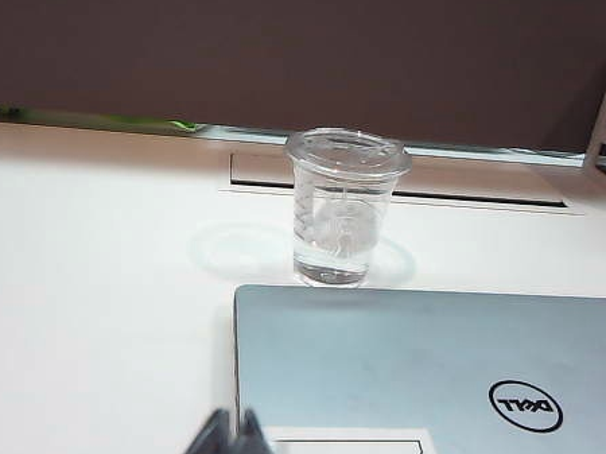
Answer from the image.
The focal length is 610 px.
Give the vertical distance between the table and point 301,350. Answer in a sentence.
Its height is 0.8 inches.
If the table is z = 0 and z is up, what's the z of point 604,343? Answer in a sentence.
Its height is 0.8 inches.
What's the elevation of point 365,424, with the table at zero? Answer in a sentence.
It's 0.8 inches up.
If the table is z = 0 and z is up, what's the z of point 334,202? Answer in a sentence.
Its height is 3.0 inches.
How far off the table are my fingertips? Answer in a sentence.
The drop is 7.0 inches.
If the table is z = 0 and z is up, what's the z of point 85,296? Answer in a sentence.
It's 0.0 inches up.
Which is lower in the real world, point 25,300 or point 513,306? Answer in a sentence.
Point 25,300 is lower.
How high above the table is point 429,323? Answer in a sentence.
Its height is 0.8 inches.
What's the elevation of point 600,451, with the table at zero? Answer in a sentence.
Its height is 0.8 inches.
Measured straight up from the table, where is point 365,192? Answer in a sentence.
Its height is 3.4 inches.
